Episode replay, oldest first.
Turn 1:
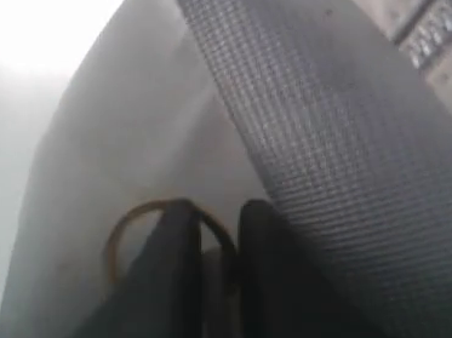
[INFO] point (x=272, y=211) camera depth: 112 mm
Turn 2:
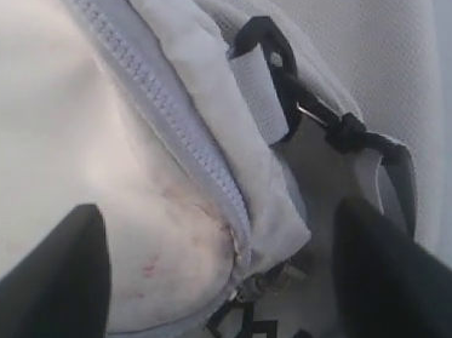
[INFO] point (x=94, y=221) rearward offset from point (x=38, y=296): 25 mm
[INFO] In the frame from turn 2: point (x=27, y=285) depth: 90 mm
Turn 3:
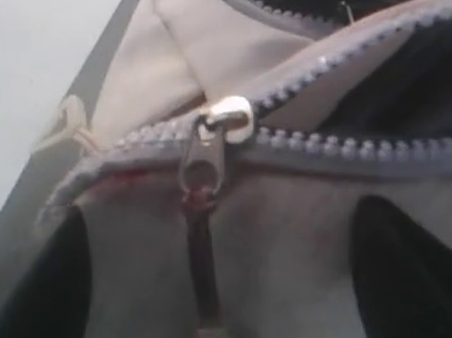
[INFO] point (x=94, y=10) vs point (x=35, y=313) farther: point (x=94, y=10)
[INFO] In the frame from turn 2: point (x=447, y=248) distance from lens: 291 mm
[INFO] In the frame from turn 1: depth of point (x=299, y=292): 86 mm
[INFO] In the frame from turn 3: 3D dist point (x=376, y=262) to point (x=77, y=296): 54 mm
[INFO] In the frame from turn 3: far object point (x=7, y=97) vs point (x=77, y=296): point (x=7, y=97)
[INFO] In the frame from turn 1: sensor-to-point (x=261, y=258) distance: 96 mm
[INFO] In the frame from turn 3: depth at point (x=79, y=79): 287 mm
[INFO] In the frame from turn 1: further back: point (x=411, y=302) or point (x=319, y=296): point (x=411, y=302)
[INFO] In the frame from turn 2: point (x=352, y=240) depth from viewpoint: 108 mm
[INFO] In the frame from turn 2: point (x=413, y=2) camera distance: 265 mm
